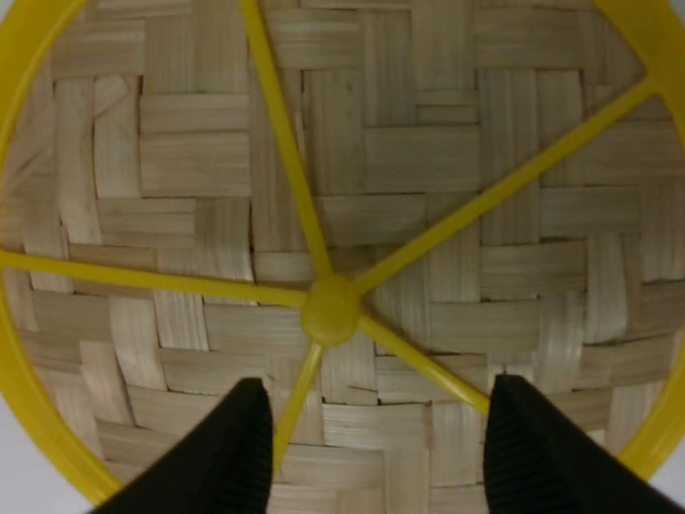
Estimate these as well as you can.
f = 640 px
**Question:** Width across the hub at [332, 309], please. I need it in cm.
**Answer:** Around 1.5 cm, I'd say.

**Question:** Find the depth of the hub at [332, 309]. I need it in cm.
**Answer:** 17.5 cm, roughly.

